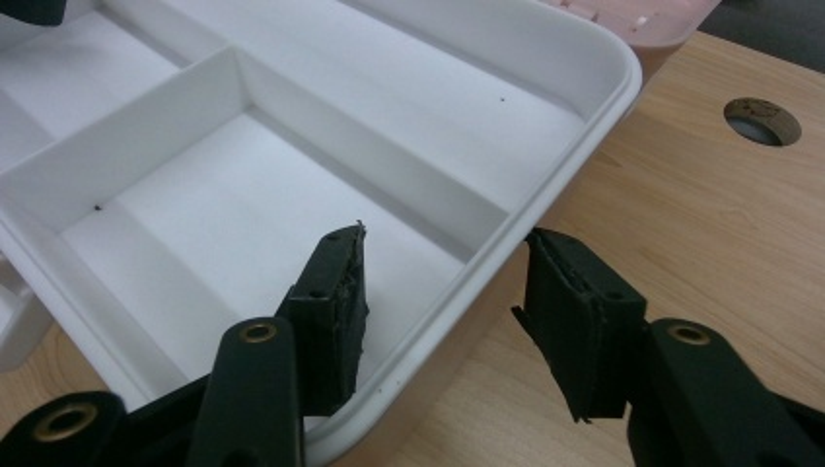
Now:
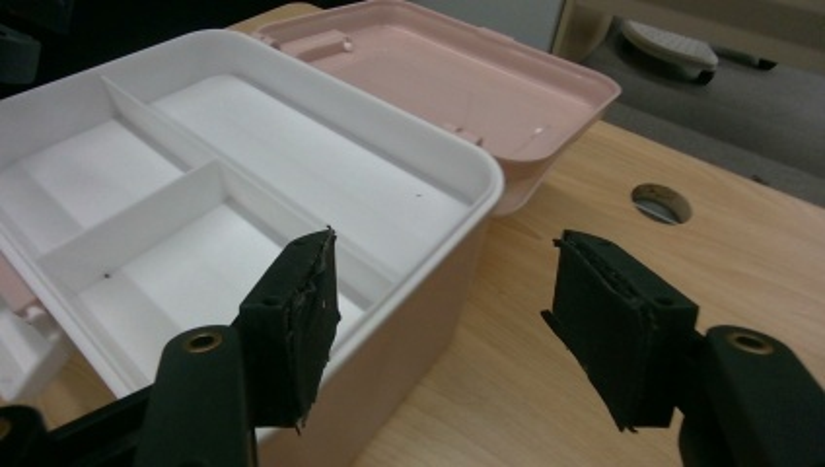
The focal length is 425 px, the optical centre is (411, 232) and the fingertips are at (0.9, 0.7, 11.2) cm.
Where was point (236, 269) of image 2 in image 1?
[271, 200]
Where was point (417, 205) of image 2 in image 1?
[505, 112]
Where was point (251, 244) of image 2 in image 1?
[289, 167]
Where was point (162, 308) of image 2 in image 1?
[175, 252]
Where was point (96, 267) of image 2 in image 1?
[81, 196]
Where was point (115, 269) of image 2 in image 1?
[108, 199]
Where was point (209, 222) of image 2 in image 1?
[227, 138]
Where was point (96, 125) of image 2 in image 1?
[73, 19]
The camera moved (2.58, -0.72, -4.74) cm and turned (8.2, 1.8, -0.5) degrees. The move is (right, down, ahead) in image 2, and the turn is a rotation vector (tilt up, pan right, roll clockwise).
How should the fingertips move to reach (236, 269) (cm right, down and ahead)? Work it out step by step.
In image 1: (271, 200)
Lens distortion: small
With the camera's turn undone = (271, 200) rotated by (-8.2, -1.8, 0.5) degrees = (256, 260)
Disparity in x = 256 - 236 = 20 px
Pixels from centre = 256 - 411 = -155 px
Depth = (focal length * move right - pixels from centre * move ahead) / disparity = (425 * 2.58 - (-155) * (-4.74)) / 20 = (1096.5 - 734.7) / 20 = 361.8 / 20 = 18.1 cm
Right of the camera = (x - centre x) * depth / focal length = (236 - 411) * 18.1 / 425 = -7.5 cm
Down from the camera = (y - centre y) * depth / focal length = (269 - 232) * 18.1 / 425 = 1.6 cm
From the fingertips = (right, down, depth) - fingertips = (-7.5, 1.6, 18.1) - (0.9, 0.7, 11.2) = (-8.4, 0.9, 6.9) cm
Between the fingers? no
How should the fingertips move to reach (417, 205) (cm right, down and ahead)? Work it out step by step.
In image 1: (505, 112)
Lens distortion: small
With the camera's turn undone = (505, 112) rotated by (-8.2, -1.8, 0.5) degrees = (489, 177)
Disparity in x = 489 - 417 = 72 px
Pixels from centre = 489 - 411 = 78 px
Depth = (focal length * move right - pixels from centre * move ahead) / disparity = (425 * 2.58 - 78 * (-4.74)) / 72 = (1096.5 - (-369.72)) / 72 = 1466.22 / 72 = 20.4 cm
Right of the camera = (x - centre x) * depth / focal length = (417 - 411) * 20.4 / 425 = 0.3 cm
Down from the camera = (y - centre y) * depth / focal length = (205 - 232) * 20.4 / 425 = -1.3 cm
From the fingertips = (right, down, depth) - fingertips = (0.3, -1.3, 20.4) - (0.9, 0.7, 11.2) = (-0.6, -2.0, 9.2) cm
Between the fingers? no
